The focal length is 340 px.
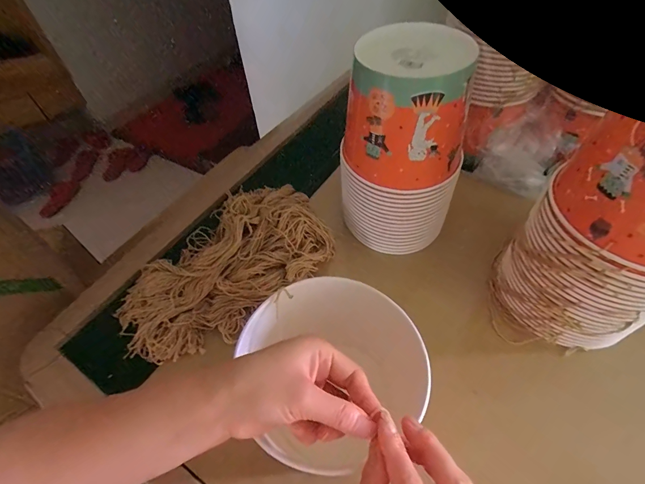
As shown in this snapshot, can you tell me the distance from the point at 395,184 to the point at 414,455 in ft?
0.961

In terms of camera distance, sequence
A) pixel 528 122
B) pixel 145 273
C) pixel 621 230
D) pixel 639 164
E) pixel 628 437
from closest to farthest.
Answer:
pixel 639 164
pixel 621 230
pixel 628 437
pixel 145 273
pixel 528 122

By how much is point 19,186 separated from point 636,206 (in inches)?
21.86

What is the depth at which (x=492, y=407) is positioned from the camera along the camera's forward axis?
0.415m

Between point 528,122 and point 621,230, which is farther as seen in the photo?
point 528,122

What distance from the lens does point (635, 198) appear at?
275 millimetres

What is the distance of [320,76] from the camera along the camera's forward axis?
138.4cm

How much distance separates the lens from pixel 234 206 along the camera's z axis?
1.718 ft

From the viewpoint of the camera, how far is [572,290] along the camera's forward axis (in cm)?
35.1

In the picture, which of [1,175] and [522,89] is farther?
[522,89]

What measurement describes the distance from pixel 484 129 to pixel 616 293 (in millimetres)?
343

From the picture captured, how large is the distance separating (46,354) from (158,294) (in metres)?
0.167

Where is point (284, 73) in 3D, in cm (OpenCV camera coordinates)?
(-14.9, -65.5, 134.2)

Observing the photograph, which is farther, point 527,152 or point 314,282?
point 527,152

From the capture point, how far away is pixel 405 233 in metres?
0.478

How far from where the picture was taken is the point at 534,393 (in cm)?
41.0

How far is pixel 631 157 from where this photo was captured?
0.269 metres

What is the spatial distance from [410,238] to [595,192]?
223 mm

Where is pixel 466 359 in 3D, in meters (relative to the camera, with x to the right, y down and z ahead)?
(0.182, 0.149, 0.435)

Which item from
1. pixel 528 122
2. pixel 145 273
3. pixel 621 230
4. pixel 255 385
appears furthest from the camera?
pixel 528 122

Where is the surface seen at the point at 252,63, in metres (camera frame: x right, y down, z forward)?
(-0.253, -0.645, 1.242)

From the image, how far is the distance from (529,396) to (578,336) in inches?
3.58

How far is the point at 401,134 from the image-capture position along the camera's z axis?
1.218 feet
